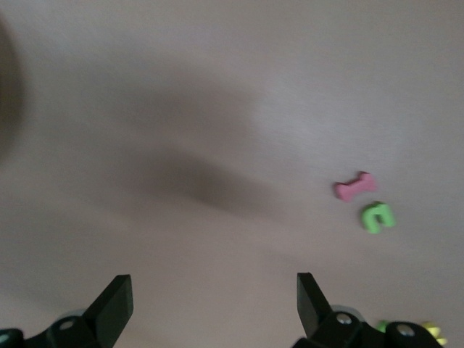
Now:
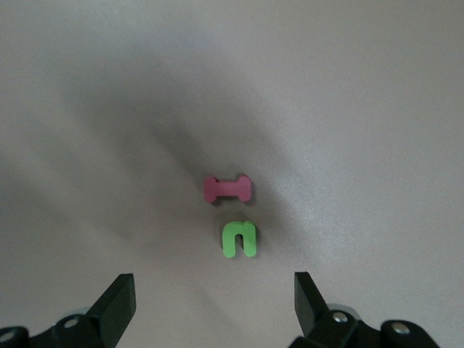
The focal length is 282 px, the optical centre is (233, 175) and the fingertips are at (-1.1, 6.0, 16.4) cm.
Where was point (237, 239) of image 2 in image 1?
[374, 217]
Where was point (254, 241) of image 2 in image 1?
[391, 216]
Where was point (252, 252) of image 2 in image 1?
[392, 223]
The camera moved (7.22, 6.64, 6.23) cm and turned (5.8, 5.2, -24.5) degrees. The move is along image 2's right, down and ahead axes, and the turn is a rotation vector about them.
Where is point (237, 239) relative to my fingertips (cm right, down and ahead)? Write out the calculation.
Same point in image 1: (374, 217)
Lens distortion: small
Corrected for the turn = (374, 217) rotated by (-5.8, -5.2, 24.5) degrees = (312, 293)
Disparity in x = 312 - 237 = 75 px
Pixels from centre = 312 - 233 = 79 px
Depth = (focal length * move right - pixels from centre * move ahead) / disparity = (282 * 7.22 - 79 * 6.23) / 75 = (2036.04 - 492.17) / 75 = 1543.87 / 75 = 20.6 cm
Right of the camera = (x - centre x) * depth / focal length = (237 - 233) * 20.6 / 282 = 0.3 cm
Down from the camera = (y - centre y) * depth / focal length = (239 - 175) * 20.6 / 282 = 4.7 cm
Offset = (right, down, depth) - fingertips = (0.3, 4.7, 20.6) - (-1.1, 6.0, 16.4) = (1.4, -1.3, 4.2) cm
Between the fingers? no
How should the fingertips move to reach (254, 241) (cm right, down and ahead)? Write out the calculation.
Same point in image 1: (391, 216)
Lens distortion: small
Corrected for the turn = (391, 216) rotated by (-5.8, -5.2, 24.5) degrees = (328, 299)
Disparity in x = 328 - 254 = 74 px
Pixels from centre = 328 - 233 = 95 px
Depth = (focal length * move right - pixels from centre * move ahead) / disparity = (282 * 7.22 - 95 * 6.23) / 74 = (2036.04 - 591.85) / 74 = 1444.19 / 74 = 19.5 cm
Right of the camera = (x - centre x) * depth / focal length = (254 - 233) * 19.5 / 282 = 1.5 cm
Down from the camera = (y - centre y) * depth / focal length = (241 - 175) * 19.5 / 282 = 4.6 cm
Offset = (right, down, depth) - fingertips = (1.5, 4.6, 19.5) - (-1.1, 6.0, 16.4) = (2.6, -1.4, 3.1) cm
Between the fingers? no
